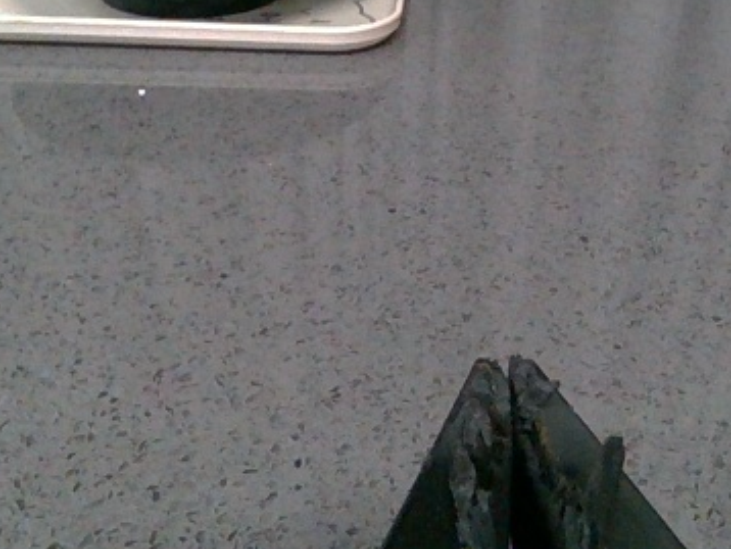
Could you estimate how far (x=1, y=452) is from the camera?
194 mm

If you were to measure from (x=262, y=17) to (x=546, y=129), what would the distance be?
17.5 cm

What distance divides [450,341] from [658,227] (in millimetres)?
92

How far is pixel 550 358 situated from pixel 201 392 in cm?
8.9

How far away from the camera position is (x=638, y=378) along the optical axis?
0.207 m

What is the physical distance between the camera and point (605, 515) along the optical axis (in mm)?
72

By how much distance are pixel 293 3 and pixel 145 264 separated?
0.233 metres

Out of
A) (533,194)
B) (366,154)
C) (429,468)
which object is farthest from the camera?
(366,154)

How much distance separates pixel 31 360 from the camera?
21.7 centimetres

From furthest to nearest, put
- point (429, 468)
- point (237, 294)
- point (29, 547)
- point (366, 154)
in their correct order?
point (366, 154)
point (237, 294)
point (29, 547)
point (429, 468)

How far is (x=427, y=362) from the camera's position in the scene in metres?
0.213

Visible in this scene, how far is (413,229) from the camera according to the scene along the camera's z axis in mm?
263

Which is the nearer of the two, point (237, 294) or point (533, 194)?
point (237, 294)

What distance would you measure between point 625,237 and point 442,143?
0.281ft

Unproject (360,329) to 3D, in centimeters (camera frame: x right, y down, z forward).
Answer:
(-0.1, 1.5, 22.4)

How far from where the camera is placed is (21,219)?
272 millimetres

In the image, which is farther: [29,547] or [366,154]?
[366,154]

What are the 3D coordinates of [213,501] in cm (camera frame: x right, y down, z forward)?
(-3.2, 4.8, 18.1)

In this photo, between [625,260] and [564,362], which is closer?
[564,362]

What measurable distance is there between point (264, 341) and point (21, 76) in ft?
0.725

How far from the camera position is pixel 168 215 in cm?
27.2

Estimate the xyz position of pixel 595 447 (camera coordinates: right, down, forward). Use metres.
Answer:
(0.023, 0.017, 0.082)

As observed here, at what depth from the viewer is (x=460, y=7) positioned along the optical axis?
17.18 inches
